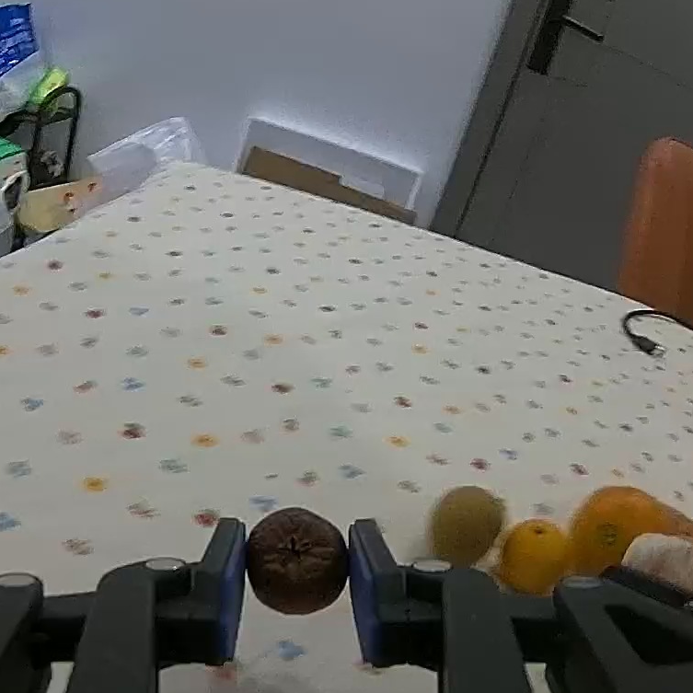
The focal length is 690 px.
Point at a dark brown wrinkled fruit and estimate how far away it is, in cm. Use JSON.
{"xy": [295, 549], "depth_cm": 13.7}
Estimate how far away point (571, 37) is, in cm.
145.0
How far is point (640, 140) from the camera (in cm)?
153.4
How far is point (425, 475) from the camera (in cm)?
26.8
